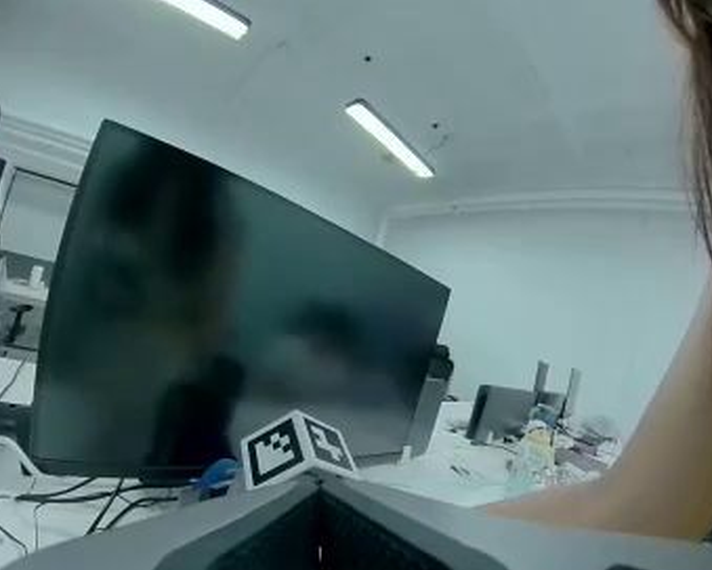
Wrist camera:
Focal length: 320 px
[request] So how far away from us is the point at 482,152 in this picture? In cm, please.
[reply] 342.3 cm
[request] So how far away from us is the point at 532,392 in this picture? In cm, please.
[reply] 156.0 cm
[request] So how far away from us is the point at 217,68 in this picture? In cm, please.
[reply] 266.9 cm
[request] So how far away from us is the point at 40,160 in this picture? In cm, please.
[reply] 201.8 cm
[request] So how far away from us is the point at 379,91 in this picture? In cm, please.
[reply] 295.3 cm
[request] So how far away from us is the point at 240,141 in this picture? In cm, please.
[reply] 321.2 cm
